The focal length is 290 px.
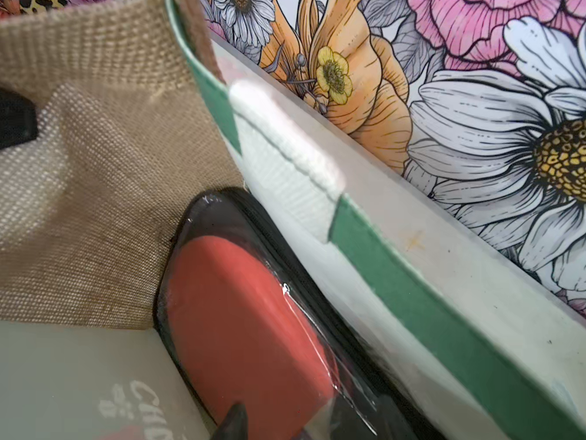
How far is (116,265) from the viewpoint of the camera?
0.208m

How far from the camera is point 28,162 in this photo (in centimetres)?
13.8

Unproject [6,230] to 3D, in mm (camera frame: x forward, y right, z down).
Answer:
(144, -134, 5)

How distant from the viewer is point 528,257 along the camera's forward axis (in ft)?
1.069

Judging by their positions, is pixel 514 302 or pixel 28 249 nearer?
pixel 28 249

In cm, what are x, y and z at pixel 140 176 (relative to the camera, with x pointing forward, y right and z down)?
(17.5, -8.7, -2.3)

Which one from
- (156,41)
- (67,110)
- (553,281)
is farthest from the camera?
(553,281)

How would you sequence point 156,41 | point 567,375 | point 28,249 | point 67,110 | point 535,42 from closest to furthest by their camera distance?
point 156,41 → point 67,110 → point 28,249 → point 535,42 → point 567,375

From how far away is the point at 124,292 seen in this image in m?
0.223

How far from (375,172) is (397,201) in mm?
46

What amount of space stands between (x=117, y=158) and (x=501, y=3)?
0.922 feet

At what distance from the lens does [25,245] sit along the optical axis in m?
0.155

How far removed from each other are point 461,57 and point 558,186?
0.470ft

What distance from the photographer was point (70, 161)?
0.482ft

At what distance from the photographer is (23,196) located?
14.2 centimetres

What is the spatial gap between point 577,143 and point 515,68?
7.8cm

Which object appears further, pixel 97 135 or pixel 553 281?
pixel 553 281

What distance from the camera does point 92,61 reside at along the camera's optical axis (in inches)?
4.71

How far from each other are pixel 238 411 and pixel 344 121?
37.5cm

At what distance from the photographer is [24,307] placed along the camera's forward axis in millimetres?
173

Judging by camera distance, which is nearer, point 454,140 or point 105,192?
point 105,192

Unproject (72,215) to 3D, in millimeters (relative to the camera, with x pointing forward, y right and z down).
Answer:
(164, -118, -2)

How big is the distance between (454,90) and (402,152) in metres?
0.095
